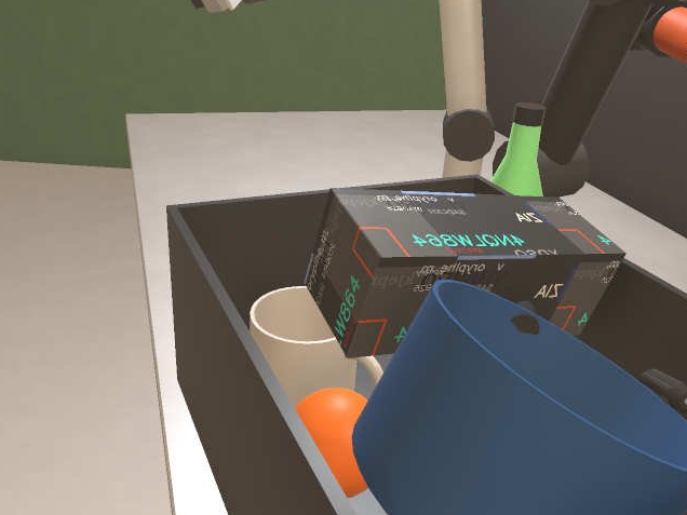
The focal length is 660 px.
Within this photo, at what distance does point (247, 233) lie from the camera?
1.842ft

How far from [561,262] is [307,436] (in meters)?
0.228

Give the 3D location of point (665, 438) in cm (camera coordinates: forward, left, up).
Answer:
(37.5, -18.6, -10.5)

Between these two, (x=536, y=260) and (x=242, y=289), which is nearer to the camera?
(x=536, y=260)

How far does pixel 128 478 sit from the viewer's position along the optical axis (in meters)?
1.603

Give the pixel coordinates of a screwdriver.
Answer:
[673,392]

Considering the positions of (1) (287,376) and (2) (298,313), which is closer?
(1) (287,376)

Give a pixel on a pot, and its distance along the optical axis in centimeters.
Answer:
(512, 433), 28.3 centimeters

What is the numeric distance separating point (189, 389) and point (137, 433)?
1.312 meters

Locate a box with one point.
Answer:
(456, 242)

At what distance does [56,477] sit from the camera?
5.233 feet

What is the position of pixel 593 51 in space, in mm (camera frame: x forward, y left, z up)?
(710, -272, 225)

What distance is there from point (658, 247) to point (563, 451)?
0.757 metres

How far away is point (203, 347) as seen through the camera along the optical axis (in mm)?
467

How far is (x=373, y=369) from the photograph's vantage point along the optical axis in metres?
0.503

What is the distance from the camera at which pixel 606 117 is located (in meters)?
1.114

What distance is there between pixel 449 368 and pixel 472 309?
0.121 m

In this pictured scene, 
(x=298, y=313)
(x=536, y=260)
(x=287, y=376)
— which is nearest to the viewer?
(x=536, y=260)

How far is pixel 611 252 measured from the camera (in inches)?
18.02

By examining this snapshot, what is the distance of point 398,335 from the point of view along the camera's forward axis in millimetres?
416
